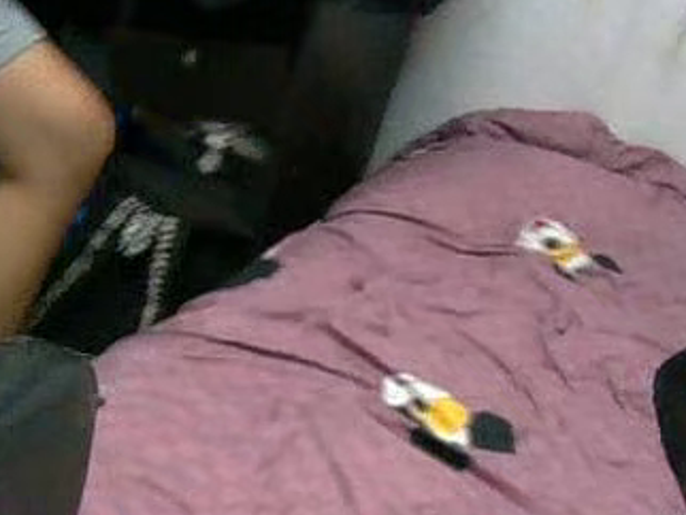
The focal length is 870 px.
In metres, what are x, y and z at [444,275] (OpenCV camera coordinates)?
(0.114, 0.022, 0.986)

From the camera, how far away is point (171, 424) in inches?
25.96

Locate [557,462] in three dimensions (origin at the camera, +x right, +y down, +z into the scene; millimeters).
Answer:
(183, 177, 740)

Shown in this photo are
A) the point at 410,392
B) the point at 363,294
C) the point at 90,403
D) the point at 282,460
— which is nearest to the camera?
the point at 90,403

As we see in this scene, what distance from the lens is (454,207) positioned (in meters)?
1.12

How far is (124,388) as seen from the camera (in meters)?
0.69

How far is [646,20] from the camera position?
1.29 meters

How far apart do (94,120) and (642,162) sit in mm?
776

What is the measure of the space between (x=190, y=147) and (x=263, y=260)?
13.82 inches

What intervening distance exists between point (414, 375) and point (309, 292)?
5.88 inches

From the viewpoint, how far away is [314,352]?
0.79 meters

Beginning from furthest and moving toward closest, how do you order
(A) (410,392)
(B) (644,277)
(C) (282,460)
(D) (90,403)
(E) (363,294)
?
(B) (644,277)
(E) (363,294)
(A) (410,392)
(C) (282,460)
(D) (90,403)

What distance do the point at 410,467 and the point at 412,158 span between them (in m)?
0.65

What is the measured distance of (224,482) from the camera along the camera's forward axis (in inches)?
24.27

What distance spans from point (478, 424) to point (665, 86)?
762mm

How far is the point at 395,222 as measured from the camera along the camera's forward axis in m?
1.07

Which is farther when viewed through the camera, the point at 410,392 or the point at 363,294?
the point at 363,294

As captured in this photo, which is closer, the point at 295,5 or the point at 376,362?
the point at 376,362

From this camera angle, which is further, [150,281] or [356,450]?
[150,281]

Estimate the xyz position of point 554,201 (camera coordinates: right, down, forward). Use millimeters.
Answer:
(285, -74, 1188)

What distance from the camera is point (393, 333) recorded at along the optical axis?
2.792ft

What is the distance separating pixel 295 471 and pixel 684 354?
0.57 meters

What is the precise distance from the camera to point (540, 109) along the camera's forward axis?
1.35 metres
